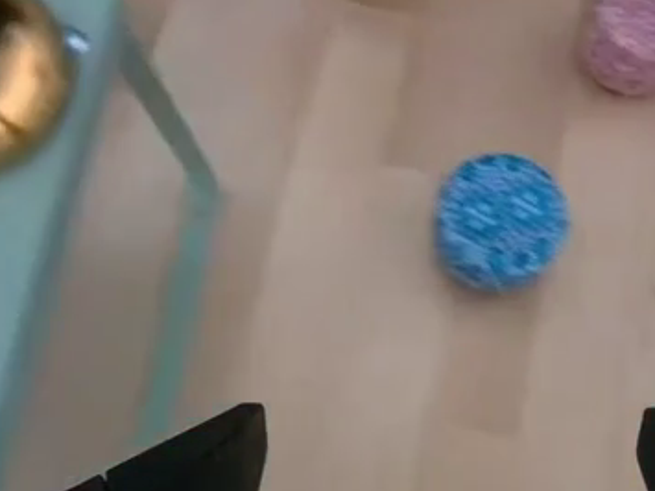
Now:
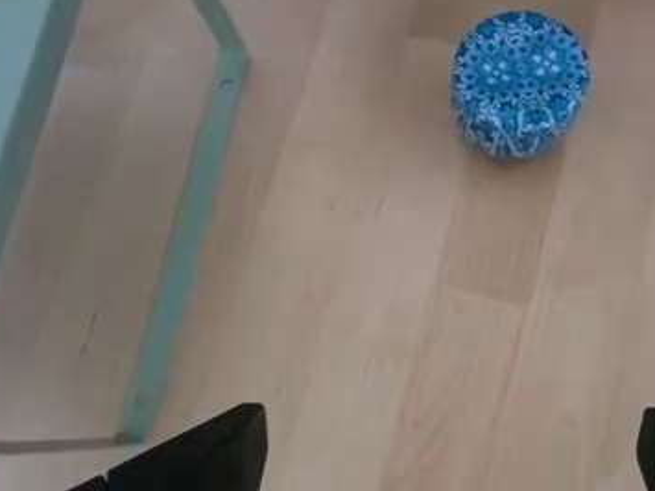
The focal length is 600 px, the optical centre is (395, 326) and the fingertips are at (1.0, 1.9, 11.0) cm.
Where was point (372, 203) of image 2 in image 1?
[358, 337]
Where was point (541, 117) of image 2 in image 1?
[526, 260]
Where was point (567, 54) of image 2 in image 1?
[546, 197]
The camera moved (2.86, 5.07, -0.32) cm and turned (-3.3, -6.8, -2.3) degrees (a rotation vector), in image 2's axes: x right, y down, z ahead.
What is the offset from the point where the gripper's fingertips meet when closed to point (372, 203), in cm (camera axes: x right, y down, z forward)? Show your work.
Match in image 1: (358, 337)
Lens distortion: small
With the camera's turn undone = (358, 337) rotated by (3.3, 6.8, 2.3) degrees = (430, 302)
Parallax in y = 302 - 203 = 99 px
Pixels from centre = 302 - 326 = -24 px
Depth = (focal length · move down - pixels from centre · move ahead) / parallax = (600 · 5.07 - (-24) · (-0.32)) / 99 = (3042 - 7.68) / 99 = 3034.32 / 99 = 30.6 cm
Right of the camera = (x - centre x) · depth / focal length = (372 - 395) · 30.6 / 600 = -1.2 cm
Down from the camera = (y - centre y) · depth / focal length = (203 - 326) · 30.6 / 600 = -6.3 cm
Offset = (right, down, depth) - fingertips = (-1.2, -6.3, 30.6) - (1.0, 1.9, 11.0) = (-2.2, -8.2, 19.6) cm
Between the fingers? no
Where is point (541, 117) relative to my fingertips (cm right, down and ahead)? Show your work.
Match in image 1: (526, 260)
Lens distortion: small
With the camera's turn undone = (526, 260) rotated by (3.3, 6.8, 2.3) degrees = (608, 229)
Parallax in y = 229 - 117 = 112 px
Pixels from centre = 229 - 326 = -97 px
Depth = (focal length · move down - pixels from centre · move ahead) / parallax = (600 · 5.07 - (-97) · (-0.32)) / 112 = (3042 - 31.04) / 112 = 3010.96 / 112 = 26.9 cm
Right of the camera = (x - centre x) · depth / focal length = (541 - 395) · 26.9 / 600 = 6.5 cm
Down from the camera = (y - centre y) · depth / focal length = (117 - 326) · 26.9 / 600 = -9.4 cm
Offset = (right, down, depth) - fingertips = (6.5, -9.4, 26.9) - (1.0, 1.9, 11.0) = (5.5, -11.3, 15.9) cm
Between the fingers? no
